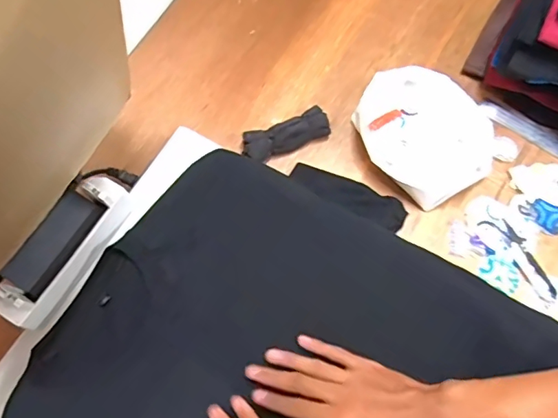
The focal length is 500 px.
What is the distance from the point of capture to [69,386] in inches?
20.27

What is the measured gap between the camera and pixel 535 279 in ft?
2.130

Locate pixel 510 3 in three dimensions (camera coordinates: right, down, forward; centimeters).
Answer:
(37.4, -33.4, 80.1)

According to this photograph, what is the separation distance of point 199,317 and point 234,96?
1.191ft

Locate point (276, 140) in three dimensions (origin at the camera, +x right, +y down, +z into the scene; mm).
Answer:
(-3, -96, 700)

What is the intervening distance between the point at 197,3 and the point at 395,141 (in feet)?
1.317

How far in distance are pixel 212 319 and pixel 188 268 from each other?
6.3 cm

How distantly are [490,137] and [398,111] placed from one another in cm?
13.4

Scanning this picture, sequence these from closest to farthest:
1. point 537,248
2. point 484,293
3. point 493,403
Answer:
point 493,403
point 484,293
point 537,248

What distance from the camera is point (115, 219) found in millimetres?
580

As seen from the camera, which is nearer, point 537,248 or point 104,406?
point 104,406

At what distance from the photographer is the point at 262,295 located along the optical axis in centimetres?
55.7

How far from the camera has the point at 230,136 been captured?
0.742 meters

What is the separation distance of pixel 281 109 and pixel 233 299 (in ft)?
1.062

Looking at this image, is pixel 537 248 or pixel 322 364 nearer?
pixel 322 364

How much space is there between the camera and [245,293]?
21.88 inches

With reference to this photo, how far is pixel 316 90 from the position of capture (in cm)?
75.9

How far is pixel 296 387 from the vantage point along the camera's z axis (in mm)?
489

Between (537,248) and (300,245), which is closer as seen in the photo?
(300,245)

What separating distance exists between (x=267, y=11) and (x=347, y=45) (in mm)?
147

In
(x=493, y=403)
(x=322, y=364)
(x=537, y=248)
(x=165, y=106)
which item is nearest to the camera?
(x=493, y=403)

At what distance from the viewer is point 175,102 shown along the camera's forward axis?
763mm

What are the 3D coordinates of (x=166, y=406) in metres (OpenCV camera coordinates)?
(-0.117, 0.205, 0.519)
